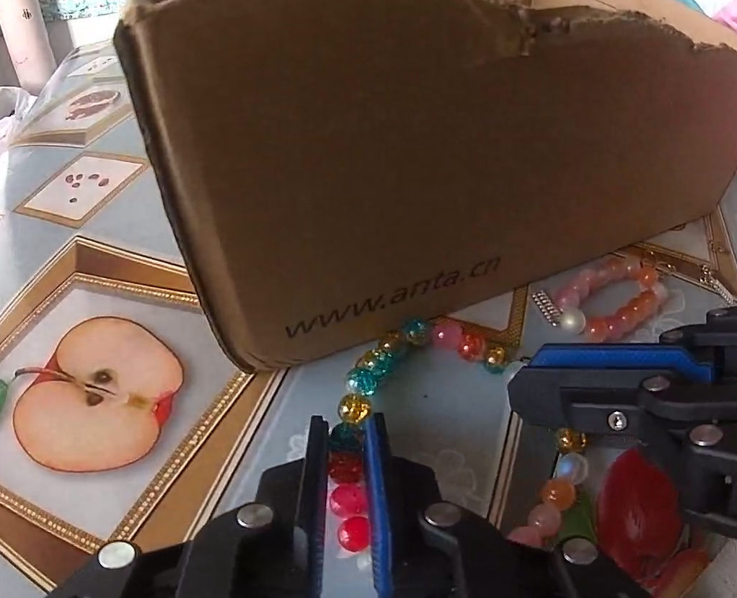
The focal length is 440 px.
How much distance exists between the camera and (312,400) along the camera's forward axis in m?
0.14

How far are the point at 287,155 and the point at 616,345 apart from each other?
9.5 cm

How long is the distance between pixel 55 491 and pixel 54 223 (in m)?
0.15

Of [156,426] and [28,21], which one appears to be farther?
[28,21]

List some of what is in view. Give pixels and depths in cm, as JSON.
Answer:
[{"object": "cardboard box", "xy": [412, 143], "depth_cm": 10.4}]

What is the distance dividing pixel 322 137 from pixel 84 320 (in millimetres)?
127

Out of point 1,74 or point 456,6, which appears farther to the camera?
point 1,74

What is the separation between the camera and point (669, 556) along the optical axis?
0.10m

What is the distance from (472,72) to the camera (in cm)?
9.4

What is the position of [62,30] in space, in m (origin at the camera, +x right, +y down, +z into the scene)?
(-1.346, -1.255, 1.371)

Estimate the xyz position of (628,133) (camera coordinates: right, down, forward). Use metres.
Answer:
(0.095, -0.061, 0.134)

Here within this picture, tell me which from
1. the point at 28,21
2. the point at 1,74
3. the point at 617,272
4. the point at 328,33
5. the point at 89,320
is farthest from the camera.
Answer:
the point at 1,74

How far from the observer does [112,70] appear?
0.36 m

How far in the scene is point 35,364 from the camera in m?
0.14

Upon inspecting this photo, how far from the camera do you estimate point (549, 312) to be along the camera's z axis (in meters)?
0.16

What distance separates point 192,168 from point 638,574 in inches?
6.51

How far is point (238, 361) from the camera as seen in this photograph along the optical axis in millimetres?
132

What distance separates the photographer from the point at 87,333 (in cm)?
14.7
